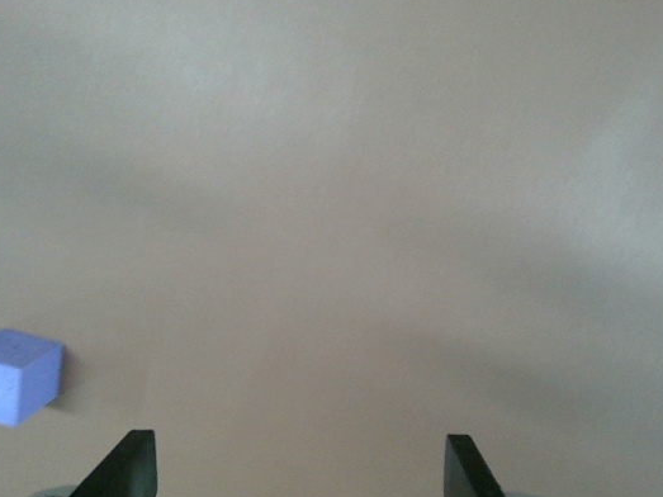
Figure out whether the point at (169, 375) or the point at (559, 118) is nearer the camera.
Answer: The point at (559, 118), by the look of it.
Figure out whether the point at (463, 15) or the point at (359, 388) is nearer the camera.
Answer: The point at (463, 15), by the look of it.
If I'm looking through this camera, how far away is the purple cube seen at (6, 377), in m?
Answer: It's 0.419 m away.
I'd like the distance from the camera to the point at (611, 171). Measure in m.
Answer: Looks like 0.395 m.
